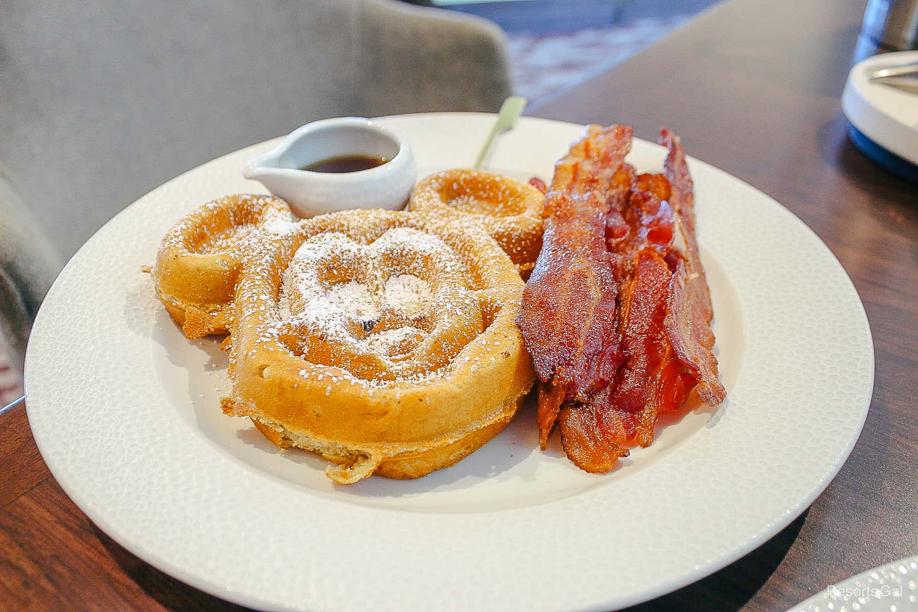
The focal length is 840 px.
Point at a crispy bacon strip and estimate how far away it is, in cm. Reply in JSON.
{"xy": [616, 302], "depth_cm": 27.5}
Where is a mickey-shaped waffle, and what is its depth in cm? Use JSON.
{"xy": [357, 331], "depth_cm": 25.3}
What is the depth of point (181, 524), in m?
0.212
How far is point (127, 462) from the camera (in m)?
0.228
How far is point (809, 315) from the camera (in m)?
0.279
